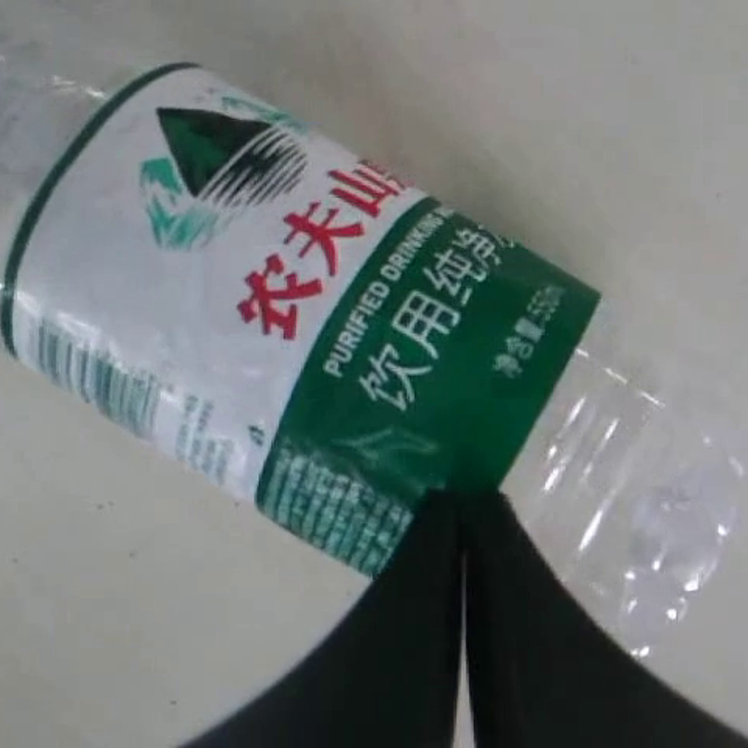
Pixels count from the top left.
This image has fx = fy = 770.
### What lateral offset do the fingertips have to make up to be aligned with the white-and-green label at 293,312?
Left: 1.1 inches.

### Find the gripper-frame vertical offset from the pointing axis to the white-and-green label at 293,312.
Up: 1.3 inches.

